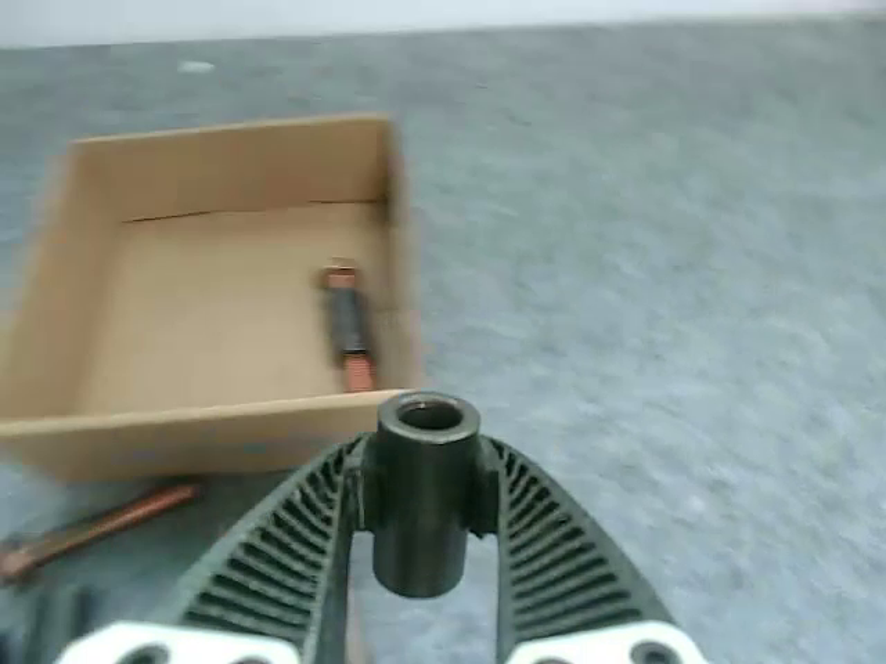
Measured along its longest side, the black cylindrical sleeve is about 1.5 in.
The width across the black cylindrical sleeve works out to 0.7 in.
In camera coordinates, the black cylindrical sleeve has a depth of 4.3 in.
